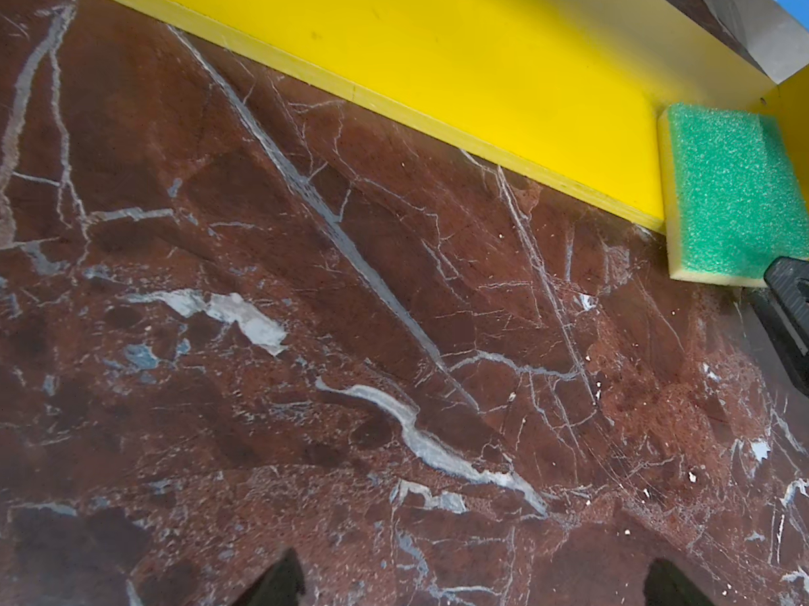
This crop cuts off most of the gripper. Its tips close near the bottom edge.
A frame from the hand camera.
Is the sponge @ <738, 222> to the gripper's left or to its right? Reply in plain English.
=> With respect to the fingers, the sponge @ <738, 222> is located on the right.
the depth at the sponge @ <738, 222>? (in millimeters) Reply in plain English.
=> The image puts the sponge @ <738, 222> at a depth of 308 mm.
